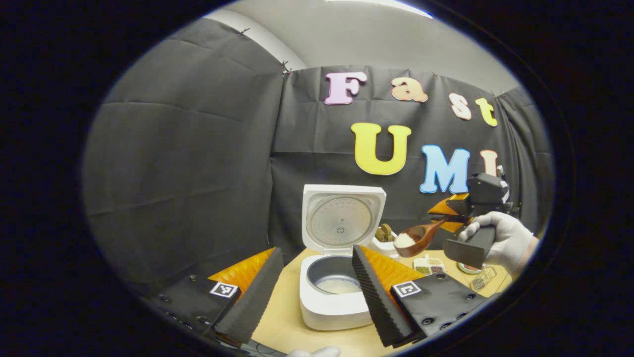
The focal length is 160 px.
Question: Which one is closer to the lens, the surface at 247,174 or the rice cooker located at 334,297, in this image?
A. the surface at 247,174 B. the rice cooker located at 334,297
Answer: B

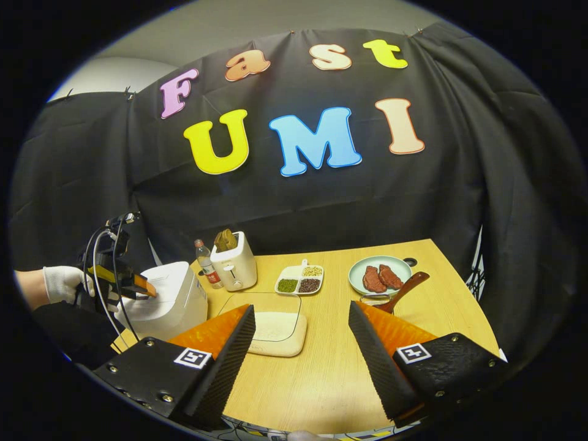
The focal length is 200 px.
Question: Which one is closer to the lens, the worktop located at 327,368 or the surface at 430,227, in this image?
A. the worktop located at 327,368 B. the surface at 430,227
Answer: A

